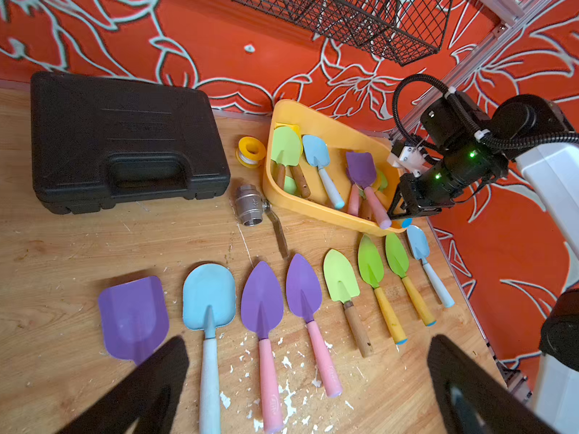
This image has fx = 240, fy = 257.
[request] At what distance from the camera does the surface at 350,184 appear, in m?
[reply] 0.611 m
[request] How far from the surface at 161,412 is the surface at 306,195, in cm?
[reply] 43.8 cm
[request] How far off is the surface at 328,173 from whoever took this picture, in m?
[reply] 0.591 m
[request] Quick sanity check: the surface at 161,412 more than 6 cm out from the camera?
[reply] Yes
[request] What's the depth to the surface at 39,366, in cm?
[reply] 29.0 cm
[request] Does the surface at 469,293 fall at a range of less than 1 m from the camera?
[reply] Yes
